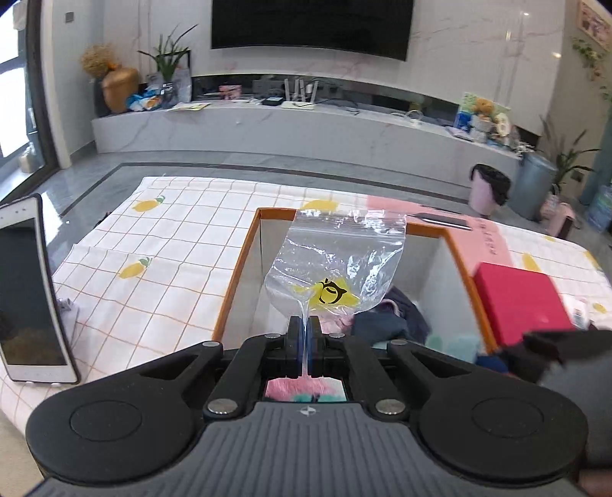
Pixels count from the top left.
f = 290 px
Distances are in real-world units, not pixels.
Going straight from pixel <298, 442> to pixel <453, 57> covers 196.1 cm.
Depth-wise, of pixel <298, 442> and pixel <358, 24>, the nearer is pixel <298, 442>.
The range from the camera to pixel <511, 158> is 138.0 cm.
Going straight from pixel <358, 24> to pixel <511, 158> covers 121.6 cm.
The picture puts pixel <164, 107> at a depth of 154.8 cm.
Of pixel <453, 57> and pixel <423, 236>, the camera is farther from pixel <453, 57>.
